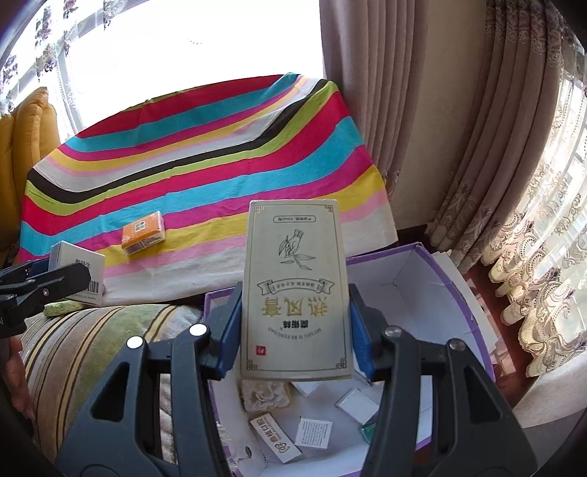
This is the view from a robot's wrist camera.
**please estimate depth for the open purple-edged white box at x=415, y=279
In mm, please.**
about 308mm

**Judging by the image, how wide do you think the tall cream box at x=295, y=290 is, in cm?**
about 5cm

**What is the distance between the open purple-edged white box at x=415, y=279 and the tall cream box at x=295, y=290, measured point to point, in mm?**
about 280mm

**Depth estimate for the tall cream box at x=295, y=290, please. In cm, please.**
about 10cm

